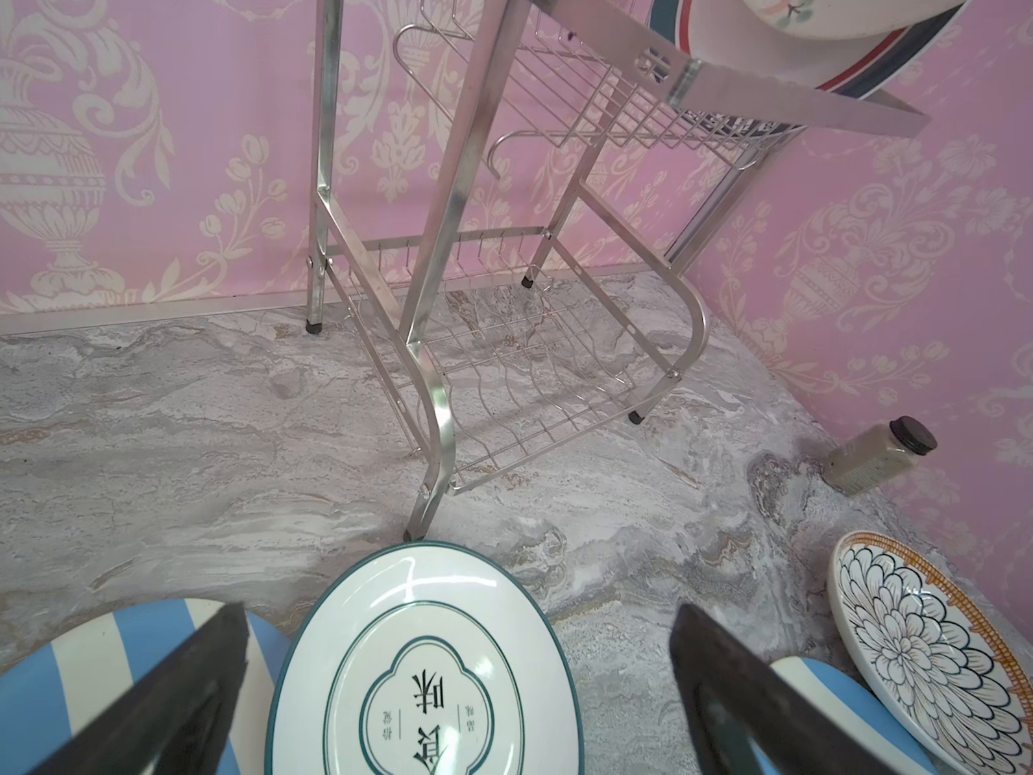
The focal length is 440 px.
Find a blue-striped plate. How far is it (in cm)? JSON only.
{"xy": [63, 685], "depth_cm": 24.2}
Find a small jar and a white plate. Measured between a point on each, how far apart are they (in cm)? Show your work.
Small jar: pixel (893, 444), depth ~ 50.2 cm
White plate: pixel (426, 677), depth ~ 30.1 cm
Offset in the image plane ~ 53.7 cm
Depth offset = 50.2 - 30.1 = 20.1 cm
Straight-line distance = sqrt(offset in the image plane**2 + depth offset**2) = sqrt(53.7**2 + 20.1**2) = 57.3 cm
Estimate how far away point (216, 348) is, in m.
0.408
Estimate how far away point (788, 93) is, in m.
0.155
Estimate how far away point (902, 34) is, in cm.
26.9
